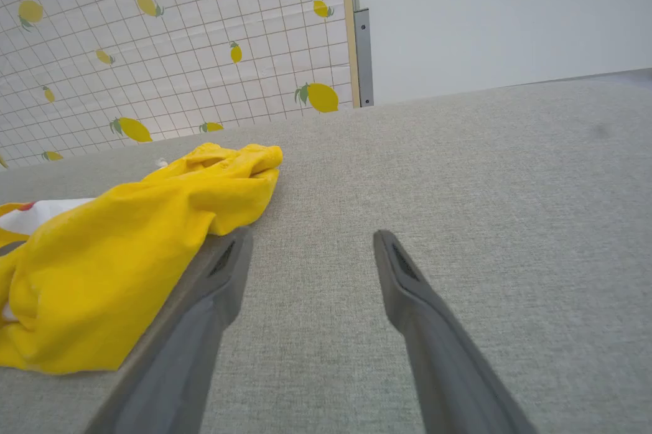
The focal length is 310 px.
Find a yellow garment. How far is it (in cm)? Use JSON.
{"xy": [84, 282], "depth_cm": 15.2}
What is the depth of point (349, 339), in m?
0.145
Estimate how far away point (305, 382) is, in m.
0.134
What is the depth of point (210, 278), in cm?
8.0
